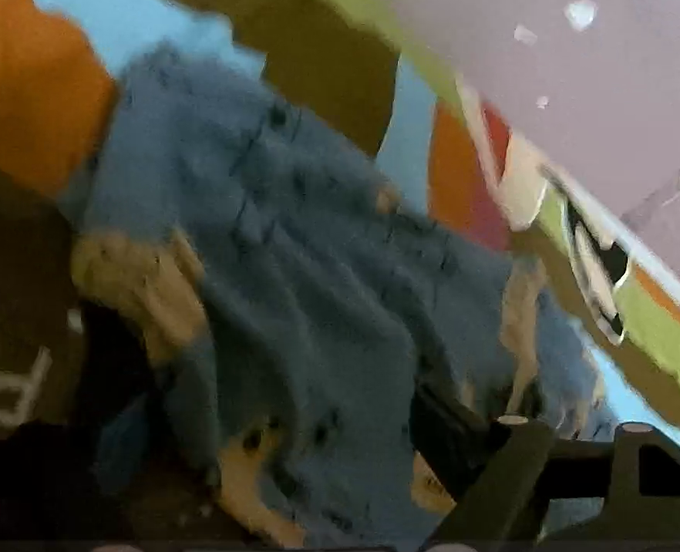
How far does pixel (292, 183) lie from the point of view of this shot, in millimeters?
210 mm
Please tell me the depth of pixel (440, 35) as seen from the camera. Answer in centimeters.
43 cm
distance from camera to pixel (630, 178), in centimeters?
57 cm
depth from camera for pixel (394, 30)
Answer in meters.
0.34 m
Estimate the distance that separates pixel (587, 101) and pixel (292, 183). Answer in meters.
0.39 m
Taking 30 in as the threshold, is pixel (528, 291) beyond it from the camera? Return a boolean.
False
